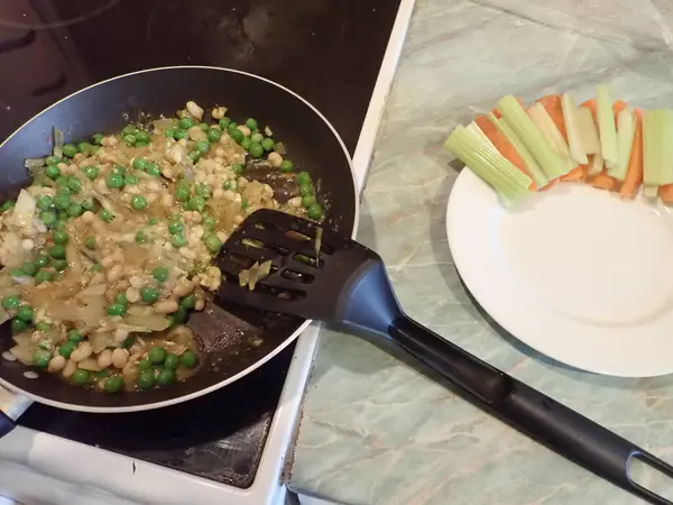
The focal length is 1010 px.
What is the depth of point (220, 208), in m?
0.825
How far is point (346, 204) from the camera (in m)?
0.797
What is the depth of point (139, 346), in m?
0.770
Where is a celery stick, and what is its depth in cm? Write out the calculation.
Pixel: (489, 165)
Endpoints: (451, 134), (525, 195)
Size in the image = √((525 - 451)² + (195 - 134)²) = 96 px
Physical size ≈ 7.5 cm
Depth = focal length × physical size / size in the image = 1010 × 7.5 / 96 = 78.9 cm
